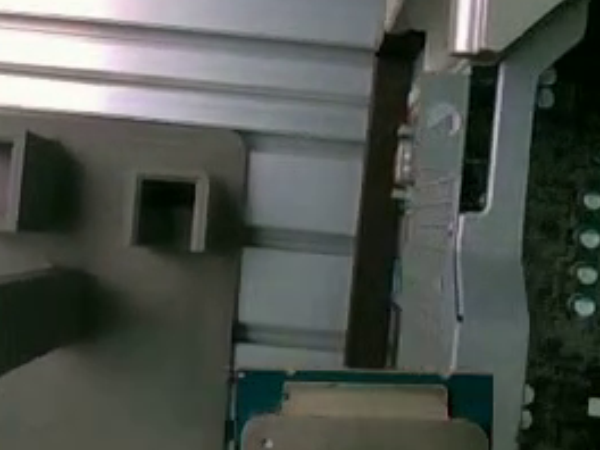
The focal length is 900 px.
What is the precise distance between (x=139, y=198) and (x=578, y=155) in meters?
0.172

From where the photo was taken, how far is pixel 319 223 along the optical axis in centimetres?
37.6

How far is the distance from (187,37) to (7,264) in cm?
11.9

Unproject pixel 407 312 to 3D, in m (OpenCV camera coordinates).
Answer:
(0.036, 0.028, 0.299)

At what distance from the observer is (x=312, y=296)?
376 mm

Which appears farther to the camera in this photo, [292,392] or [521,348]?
[521,348]

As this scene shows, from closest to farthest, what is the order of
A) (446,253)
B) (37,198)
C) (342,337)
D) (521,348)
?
(521,348), (446,253), (37,198), (342,337)

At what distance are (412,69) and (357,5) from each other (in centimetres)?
4.2

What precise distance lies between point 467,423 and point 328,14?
0.251 meters

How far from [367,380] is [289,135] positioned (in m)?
0.223

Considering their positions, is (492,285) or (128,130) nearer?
(492,285)

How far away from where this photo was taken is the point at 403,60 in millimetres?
356

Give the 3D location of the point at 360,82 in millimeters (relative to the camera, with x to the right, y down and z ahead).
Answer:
(25, -60, 376)

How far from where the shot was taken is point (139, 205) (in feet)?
1.100

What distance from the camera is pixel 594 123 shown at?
0.351m

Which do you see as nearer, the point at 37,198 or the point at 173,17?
the point at 37,198

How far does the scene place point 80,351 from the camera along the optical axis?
0.371m

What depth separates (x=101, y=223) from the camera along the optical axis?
37.1 centimetres

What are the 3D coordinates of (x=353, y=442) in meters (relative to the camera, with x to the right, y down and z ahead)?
(0.009, 0.037, 0.156)

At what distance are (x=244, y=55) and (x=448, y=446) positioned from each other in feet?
0.822

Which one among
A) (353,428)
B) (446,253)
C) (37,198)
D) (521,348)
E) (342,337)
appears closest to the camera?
(353,428)

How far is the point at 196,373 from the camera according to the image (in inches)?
14.62

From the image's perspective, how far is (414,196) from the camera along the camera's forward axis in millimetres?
308
